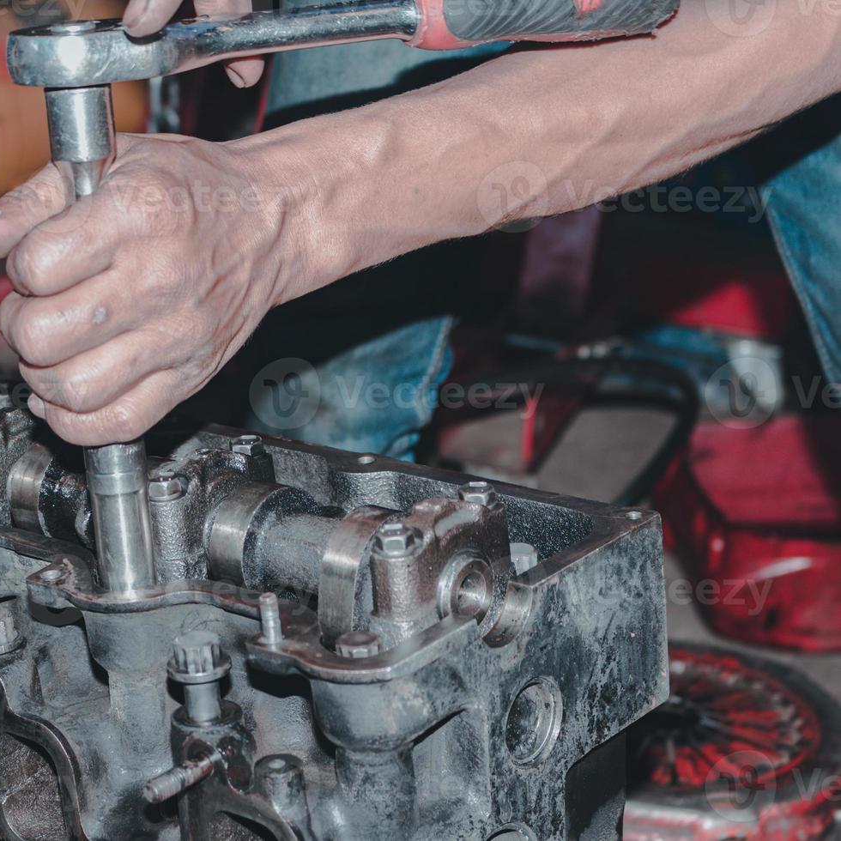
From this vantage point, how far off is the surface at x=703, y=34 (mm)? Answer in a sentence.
Along the camera's viewing axis, the surface at x=703, y=34 is 766 millimetres out.

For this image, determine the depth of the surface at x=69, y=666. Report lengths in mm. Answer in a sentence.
Seen from the camera, the surface at x=69, y=666 lies at a depth of 754 millimetres.

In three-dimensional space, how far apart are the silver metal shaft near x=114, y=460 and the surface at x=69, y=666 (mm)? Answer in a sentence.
Taking depth into account, the silver metal shaft near x=114, y=460 and the surface at x=69, y=666 are 104 millimetres apart.

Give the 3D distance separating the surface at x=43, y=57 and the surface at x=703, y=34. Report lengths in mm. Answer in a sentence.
Between the surface at x=43, y=57 and the surface at x=703, y=34, the distance is 258 millimetres.

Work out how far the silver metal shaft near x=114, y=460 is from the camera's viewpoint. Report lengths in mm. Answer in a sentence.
Seen from the camera, the silver metal shaft near x=114, y=460 lies at a depth of 682 millimetres.

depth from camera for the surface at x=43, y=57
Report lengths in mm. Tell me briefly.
The surface at x=43, y=57 sits 645 millimetres from the camera.

